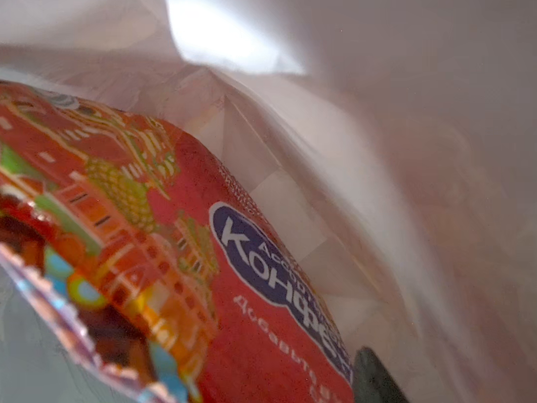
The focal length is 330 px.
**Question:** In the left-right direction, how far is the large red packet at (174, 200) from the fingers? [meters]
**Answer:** left 0.031

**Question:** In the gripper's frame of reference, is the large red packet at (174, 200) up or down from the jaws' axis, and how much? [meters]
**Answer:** up 0.037

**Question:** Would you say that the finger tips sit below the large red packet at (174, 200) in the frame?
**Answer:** yes

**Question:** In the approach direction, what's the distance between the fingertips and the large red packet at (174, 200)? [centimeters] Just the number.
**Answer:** 2.2

